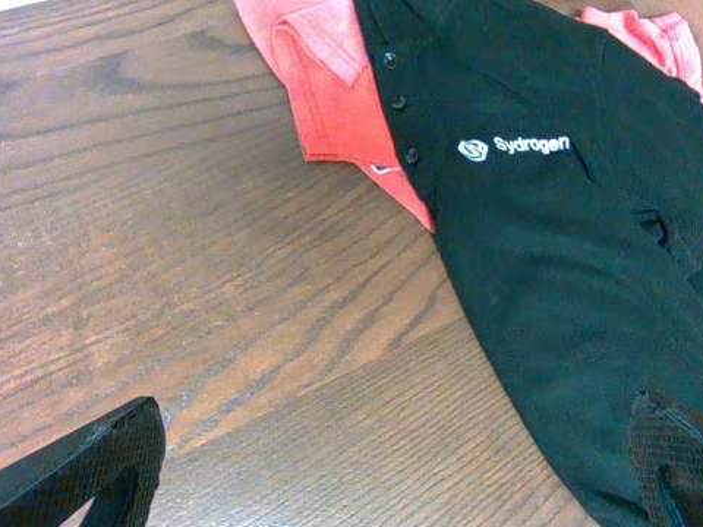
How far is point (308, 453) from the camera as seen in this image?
296mm

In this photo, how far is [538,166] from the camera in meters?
0.34

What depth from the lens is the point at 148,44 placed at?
0.37 metres

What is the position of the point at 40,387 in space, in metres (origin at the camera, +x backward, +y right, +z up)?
(-0.298, -0.185, -0.074)

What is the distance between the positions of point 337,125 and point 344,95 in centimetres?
2.6

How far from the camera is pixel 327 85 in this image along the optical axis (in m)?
0.36

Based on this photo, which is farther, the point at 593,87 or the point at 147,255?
the point at 593,87

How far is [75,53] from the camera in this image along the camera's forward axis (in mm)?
365

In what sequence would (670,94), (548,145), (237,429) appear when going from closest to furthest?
1. (237,429)
2. (548,145)
3. (670,94)

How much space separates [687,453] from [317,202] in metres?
0.29

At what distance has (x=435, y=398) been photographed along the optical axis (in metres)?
0.31

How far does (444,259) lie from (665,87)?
246 millimetres

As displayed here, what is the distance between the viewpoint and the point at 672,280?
0.33 meters

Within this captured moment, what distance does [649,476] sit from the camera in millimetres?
80

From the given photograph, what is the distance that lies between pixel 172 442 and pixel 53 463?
0.802 ft

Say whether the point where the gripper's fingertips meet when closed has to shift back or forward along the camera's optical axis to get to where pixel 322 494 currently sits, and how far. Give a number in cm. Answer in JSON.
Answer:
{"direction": "forward", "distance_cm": 19.5}

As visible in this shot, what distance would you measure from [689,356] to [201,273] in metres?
0.34

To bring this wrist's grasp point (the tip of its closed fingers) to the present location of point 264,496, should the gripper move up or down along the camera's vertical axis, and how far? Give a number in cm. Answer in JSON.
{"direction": "down", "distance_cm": 10.5}

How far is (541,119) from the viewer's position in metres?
0.35

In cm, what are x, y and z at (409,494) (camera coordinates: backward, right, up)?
(-29.2, 3.6, -14.3)

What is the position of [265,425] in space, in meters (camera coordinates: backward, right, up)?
(-0.300, -0.052, -0.100)

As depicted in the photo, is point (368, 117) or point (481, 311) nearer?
point (481, 311)

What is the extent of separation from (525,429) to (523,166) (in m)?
0.19

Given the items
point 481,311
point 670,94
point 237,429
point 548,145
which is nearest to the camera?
point 237,429

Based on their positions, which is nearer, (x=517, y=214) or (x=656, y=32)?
(x=517, y=214)

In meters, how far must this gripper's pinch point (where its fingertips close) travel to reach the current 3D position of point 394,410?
0.22

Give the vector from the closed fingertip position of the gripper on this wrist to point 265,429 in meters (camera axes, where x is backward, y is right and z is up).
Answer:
(-0.204, -0.060, -0.068)
